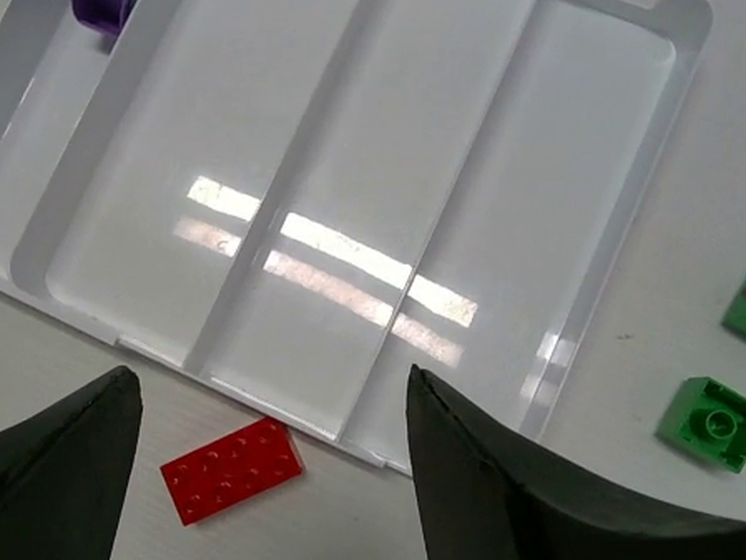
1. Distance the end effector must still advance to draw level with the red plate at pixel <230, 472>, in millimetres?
Estimated 56 millimetres.
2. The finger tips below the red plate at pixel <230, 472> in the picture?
No.
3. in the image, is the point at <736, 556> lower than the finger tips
Yes.
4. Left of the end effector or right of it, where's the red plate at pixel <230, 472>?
Left, judging by the image.
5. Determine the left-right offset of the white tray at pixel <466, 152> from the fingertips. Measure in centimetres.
Approximately 9.1 centimetres right.
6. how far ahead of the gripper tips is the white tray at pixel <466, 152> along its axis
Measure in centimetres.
Looks like 19.4 centimetres.
